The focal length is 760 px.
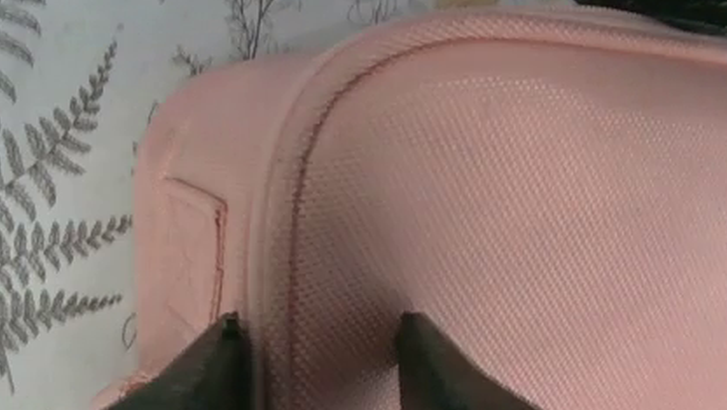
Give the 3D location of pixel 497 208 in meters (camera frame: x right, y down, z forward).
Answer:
(0.027, 0.001, 0.154)

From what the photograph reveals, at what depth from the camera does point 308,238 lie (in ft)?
0.43

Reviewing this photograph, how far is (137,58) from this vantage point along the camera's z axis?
198mm

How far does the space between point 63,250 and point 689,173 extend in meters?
0.16

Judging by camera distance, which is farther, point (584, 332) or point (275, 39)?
point (275, 39)

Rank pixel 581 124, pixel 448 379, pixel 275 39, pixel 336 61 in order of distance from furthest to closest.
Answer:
pixel 275 39 → pixel 581 124 → pixel 336 61 → pixel 448 379

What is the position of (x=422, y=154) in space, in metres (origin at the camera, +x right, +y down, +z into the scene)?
(0.011, -0.009, 0.143)

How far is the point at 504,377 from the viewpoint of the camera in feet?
0.53

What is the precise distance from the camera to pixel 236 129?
0.486ft

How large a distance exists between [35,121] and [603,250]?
0.14 metres

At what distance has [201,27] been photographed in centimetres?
20.6

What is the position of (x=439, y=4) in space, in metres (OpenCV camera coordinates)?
(0.024, -0.064, 0.246)

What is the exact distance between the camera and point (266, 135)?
13.3 centimetres

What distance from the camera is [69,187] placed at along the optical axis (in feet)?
0.64

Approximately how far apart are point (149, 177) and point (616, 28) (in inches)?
4.59

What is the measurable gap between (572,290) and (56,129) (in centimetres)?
13.2

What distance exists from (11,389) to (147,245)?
0.176 feet

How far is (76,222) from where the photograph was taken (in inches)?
7.74

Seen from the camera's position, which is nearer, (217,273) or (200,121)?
(217,273)

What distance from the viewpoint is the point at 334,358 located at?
0.450 feet

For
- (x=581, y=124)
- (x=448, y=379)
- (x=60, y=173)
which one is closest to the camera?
(x=448, y=379)

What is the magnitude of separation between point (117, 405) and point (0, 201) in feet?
0.37

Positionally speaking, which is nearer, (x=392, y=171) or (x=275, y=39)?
(x=392, y=171)
